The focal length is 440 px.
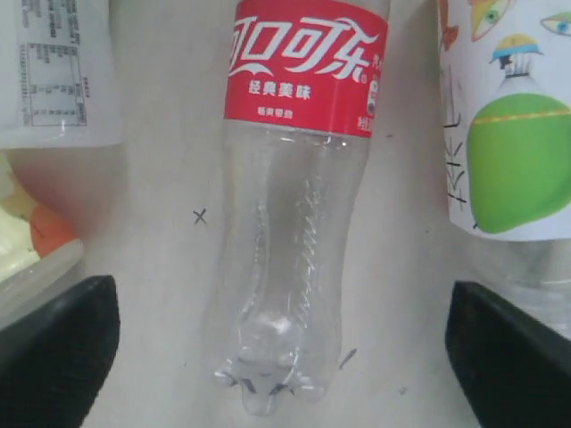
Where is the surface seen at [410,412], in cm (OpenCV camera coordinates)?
(6.5, 11.3, 22.9)

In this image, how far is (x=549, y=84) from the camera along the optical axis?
144 mm

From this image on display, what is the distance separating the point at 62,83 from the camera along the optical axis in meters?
0.17

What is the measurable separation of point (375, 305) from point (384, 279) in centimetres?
1.4

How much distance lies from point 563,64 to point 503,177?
0.131 feet

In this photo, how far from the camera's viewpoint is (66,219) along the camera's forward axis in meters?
0.24

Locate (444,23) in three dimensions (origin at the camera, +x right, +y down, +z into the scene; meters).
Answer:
(0.062, -0.066, 0.170)

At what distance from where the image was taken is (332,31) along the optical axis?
15.4 centimetres

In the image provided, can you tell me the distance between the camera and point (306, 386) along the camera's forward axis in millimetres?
233

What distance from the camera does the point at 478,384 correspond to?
0.10 m

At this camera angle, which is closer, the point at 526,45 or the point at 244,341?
the point at 526,45

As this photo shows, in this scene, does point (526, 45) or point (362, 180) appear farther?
point (362, 180)

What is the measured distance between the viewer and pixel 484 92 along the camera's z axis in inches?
6.02

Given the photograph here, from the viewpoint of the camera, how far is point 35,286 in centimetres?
19.5

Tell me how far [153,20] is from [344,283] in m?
0.16

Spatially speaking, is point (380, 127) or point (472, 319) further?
point (380, 127)

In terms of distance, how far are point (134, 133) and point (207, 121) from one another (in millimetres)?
39

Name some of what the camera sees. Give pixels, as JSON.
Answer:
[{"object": "clear bottle", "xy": [299, 187]}]
